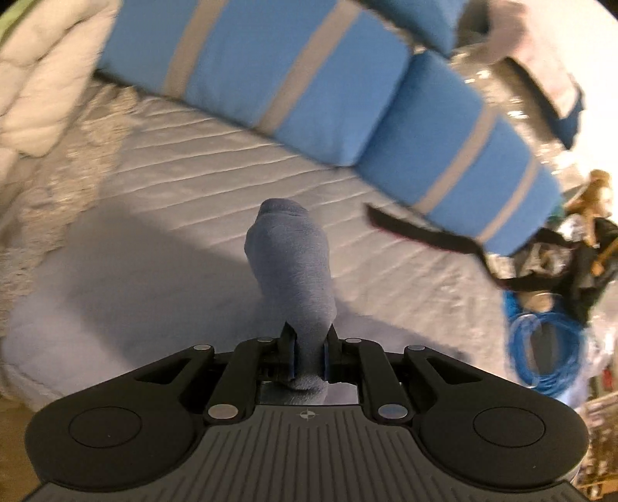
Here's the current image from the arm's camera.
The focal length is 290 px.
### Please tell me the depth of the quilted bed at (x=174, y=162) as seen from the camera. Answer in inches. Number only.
17.0

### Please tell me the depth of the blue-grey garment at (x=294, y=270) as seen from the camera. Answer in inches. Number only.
5.1

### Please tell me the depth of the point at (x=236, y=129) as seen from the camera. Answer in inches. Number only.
20.6

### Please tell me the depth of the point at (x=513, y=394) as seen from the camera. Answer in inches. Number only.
2.2

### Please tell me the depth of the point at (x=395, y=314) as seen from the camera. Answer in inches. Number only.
20.1

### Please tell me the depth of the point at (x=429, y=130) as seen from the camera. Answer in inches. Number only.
20.3

